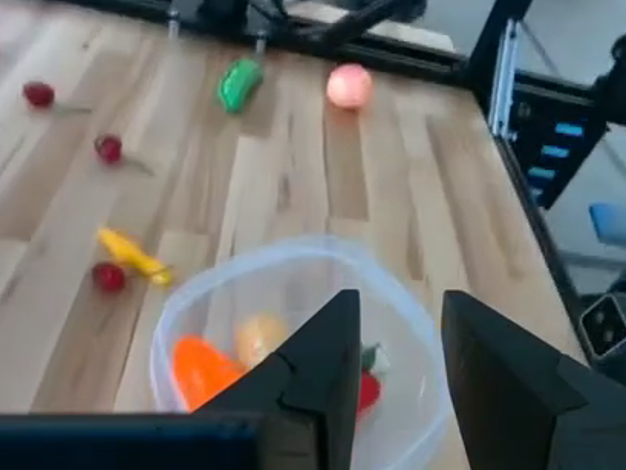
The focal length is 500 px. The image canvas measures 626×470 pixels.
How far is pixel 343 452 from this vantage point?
81 millimetres

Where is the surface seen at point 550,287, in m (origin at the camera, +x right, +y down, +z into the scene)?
(0.227, 0.050, 0.453)

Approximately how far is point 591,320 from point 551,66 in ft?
10.09

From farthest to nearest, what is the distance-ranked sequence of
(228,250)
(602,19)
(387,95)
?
(602,19)
(387,95)
(228,250)

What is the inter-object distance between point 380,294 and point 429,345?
5.7 centimetres

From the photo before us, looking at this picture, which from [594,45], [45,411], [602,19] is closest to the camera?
[45,411]

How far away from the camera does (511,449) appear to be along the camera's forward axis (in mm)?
69

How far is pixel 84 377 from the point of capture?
323 millimetres

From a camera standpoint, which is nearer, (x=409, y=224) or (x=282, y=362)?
(x=282, y=362)

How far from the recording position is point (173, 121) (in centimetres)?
51.7

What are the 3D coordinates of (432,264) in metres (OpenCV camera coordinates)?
(0.110, 0.026, 0.445)

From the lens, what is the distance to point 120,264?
384 mm

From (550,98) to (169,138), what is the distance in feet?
1.81

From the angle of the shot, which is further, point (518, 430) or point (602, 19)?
point (602, 19)

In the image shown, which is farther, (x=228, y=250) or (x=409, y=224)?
(x=409, y=224)

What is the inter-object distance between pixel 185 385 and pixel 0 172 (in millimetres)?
263

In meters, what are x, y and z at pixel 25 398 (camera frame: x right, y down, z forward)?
(-0.167, 0.096, 0.308)

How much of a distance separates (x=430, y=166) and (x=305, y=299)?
0.25 meters

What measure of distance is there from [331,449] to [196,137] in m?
0.47

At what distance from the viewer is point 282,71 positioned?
0.64 m

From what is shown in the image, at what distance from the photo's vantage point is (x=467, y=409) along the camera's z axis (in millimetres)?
87

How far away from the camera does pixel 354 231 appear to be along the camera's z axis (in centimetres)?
45.5

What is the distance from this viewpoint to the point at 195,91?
22.27 inches
